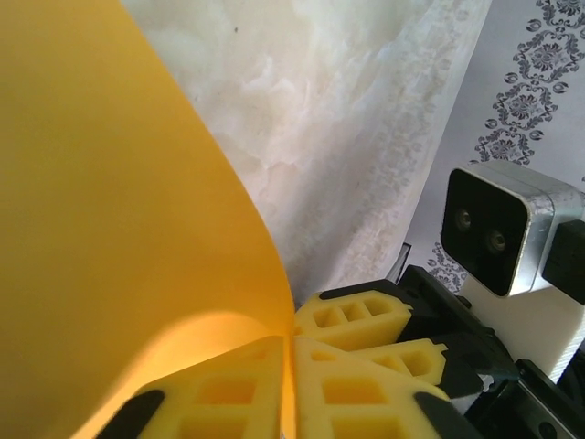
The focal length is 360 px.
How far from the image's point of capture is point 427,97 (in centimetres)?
27.3

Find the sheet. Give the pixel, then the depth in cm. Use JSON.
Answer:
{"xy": [110, 228], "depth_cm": 6.4}

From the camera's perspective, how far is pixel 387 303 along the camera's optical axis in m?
0.135

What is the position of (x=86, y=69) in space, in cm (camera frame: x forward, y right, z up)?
(5.2, -2.9, 2.3)

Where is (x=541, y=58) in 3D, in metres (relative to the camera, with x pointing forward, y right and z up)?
(0.439, 0.315, 0.203)

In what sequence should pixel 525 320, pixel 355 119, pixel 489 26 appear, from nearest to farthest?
pixel 525 320 → pixel 355 119 → pixel 489 26

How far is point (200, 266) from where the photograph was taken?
8.7 centimetres

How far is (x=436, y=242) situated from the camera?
59.3cm

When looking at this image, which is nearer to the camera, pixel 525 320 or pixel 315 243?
pixel 525 320

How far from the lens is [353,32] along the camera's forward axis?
0.125 meters

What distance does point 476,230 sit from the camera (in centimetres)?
13.1

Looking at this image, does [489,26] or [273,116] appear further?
[489,26]

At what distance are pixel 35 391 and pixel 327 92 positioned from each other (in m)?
0.115

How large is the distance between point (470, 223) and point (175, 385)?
0.116 metres

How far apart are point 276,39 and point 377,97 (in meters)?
0.096

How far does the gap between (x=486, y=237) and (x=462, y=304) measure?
3.1 cm

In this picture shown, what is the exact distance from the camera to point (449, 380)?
0.338ft

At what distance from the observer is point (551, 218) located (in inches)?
4.09
